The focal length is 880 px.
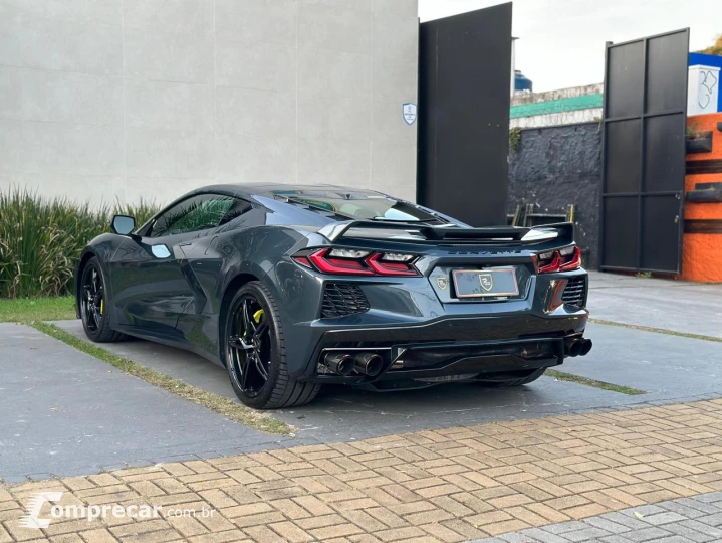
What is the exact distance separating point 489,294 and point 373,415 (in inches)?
39.9

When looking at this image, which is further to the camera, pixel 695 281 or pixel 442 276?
pixel 695 281

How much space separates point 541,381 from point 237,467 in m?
2.96

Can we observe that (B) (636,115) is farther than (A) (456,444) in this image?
Yes

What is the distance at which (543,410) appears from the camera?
5.51m

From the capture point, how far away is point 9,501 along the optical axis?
3.57m

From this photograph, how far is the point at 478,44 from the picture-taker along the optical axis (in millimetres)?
13891

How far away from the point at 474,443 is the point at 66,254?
23.7ft

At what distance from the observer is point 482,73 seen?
13938 millimetres

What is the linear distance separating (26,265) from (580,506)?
8.05 metres

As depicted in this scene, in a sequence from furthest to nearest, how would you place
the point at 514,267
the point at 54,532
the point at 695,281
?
the point at 695,281 > the point at 514,267 > the point at 54,532

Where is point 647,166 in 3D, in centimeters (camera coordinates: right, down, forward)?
(515, -189, 1585)

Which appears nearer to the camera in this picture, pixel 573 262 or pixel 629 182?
pixel 573 262

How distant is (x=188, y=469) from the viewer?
409 centimetres

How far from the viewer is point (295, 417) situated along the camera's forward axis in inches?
200

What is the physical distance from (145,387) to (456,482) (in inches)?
99.1

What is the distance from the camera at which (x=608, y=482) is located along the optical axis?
13.6 feet

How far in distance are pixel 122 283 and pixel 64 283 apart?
403 centimetres

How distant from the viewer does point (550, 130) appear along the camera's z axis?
1816cm

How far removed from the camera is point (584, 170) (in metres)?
17.3

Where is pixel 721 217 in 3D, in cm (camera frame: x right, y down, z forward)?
(609, -91, 1490)

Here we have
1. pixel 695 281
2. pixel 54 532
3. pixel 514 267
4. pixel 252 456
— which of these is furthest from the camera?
pixel 695 281

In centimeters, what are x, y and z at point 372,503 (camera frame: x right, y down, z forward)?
(5, 98, 374)
